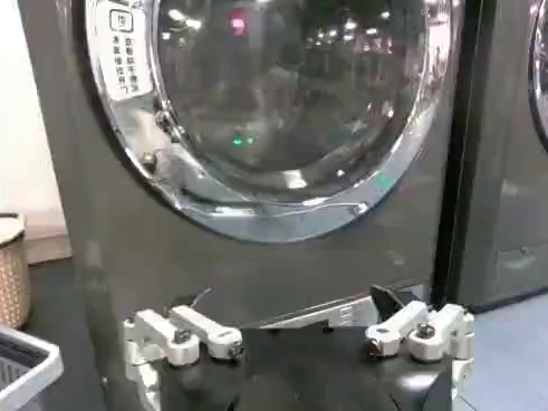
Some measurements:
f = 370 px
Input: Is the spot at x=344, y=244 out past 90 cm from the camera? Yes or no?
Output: No
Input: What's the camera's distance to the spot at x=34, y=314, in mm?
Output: 896 mm
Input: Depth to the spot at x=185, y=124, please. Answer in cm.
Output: 51.4 cm
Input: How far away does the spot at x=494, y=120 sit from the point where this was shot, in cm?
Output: 73.8 cm
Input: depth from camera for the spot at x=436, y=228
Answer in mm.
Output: 814 mm
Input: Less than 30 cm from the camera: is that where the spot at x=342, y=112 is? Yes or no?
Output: No
